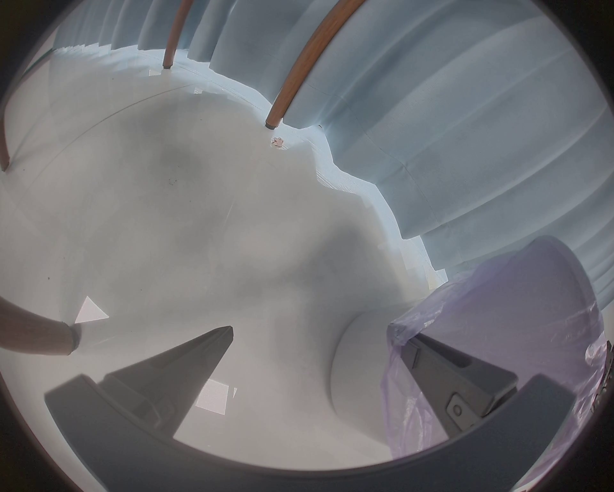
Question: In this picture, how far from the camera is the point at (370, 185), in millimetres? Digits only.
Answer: 415

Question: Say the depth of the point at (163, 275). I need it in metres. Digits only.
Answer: 0.117

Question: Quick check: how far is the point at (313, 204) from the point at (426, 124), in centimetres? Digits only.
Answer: 25.6

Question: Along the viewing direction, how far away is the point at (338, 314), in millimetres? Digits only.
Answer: 213

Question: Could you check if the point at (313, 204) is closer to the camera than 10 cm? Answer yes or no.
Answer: no

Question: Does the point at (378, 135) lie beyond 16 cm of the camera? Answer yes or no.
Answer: yes

